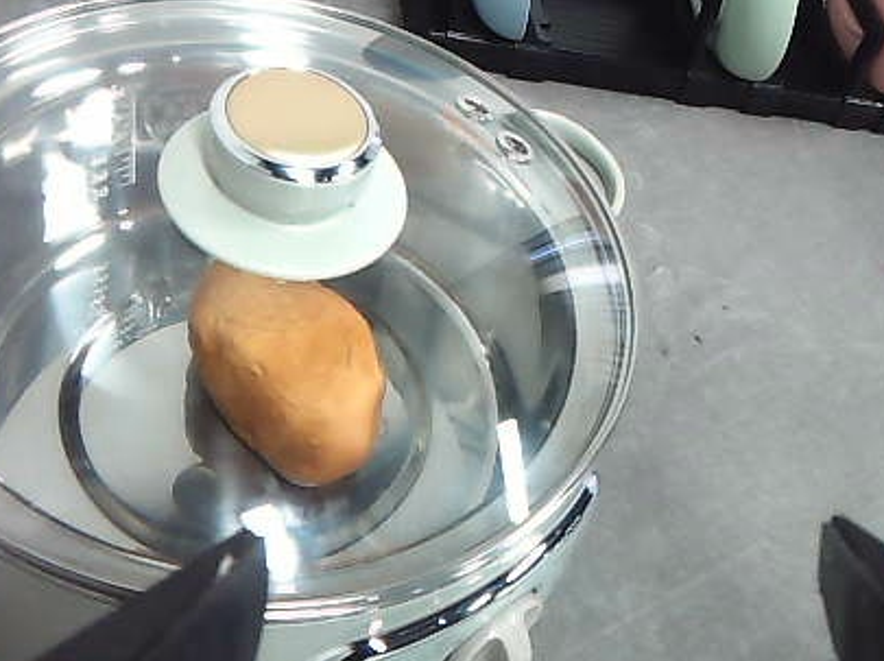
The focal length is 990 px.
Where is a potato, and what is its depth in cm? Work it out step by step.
Pixel: (291, 367)
Opposite edges: (195, 359), (381, 400)
Span in pixels = √((381 - 195)² + (400 - 359)²) = 190 px
Real span ≈ 6.7 cm
Distance = focal length · real span / span in pixels = 990 · 6.7 / 190 = 34.9 cm
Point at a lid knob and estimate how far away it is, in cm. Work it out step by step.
Pixel: (280, 182)
Opposite edges: (210, 102), (369, 261)
Span in pixels = √((369 - 210)² + (261 - 102)²) = 225 px
Real span ≈ 6.0 cm
Distance = focal length · real span / span in pixels = 990 · 6.0 / 225 = 26.4 cm
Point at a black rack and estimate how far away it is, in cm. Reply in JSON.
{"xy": [610, 27], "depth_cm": 69.3}
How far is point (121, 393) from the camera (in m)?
0.383
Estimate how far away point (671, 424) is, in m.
0.507
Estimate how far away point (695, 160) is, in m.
0.646
